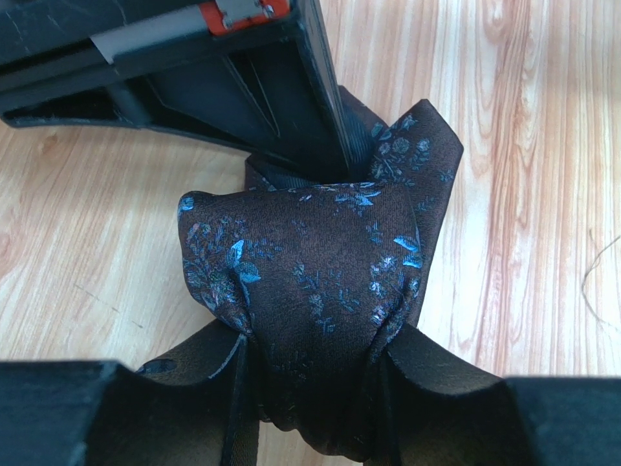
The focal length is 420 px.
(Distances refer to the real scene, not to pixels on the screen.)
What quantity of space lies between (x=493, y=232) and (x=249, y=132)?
11.3 cm

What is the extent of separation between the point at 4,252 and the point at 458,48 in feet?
0.727

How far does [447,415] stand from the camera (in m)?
0.048

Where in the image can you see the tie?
(314, 281)

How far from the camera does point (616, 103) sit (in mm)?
207

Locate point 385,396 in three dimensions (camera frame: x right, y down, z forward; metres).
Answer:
(0.014, 0.031, 0.079)

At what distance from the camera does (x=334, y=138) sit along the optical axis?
0.146 metres

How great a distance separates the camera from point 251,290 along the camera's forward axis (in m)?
0.091

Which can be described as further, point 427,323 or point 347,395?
point 427,323

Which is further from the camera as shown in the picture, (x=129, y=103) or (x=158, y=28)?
(x=129, y=103)

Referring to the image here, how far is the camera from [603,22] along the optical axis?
0.221 metres

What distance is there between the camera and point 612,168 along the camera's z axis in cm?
19.7

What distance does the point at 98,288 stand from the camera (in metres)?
0.163

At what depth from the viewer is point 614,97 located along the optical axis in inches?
8.20

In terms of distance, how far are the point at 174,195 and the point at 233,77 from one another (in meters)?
0.067

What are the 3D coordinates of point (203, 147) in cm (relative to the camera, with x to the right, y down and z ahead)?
(-4.6, -3.7, 18.2)

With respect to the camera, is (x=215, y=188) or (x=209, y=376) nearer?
(x=209, y=376)

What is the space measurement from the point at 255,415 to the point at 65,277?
108mm
